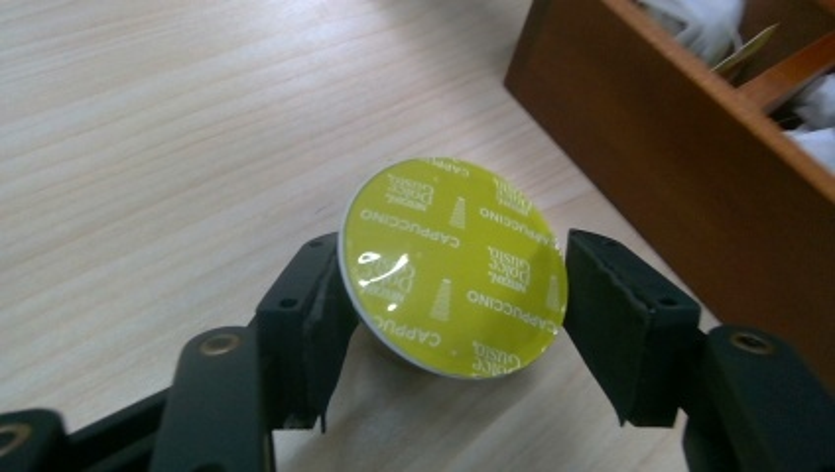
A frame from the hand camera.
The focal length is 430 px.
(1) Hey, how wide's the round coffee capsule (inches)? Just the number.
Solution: 1.9
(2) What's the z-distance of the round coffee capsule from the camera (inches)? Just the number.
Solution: 3.4
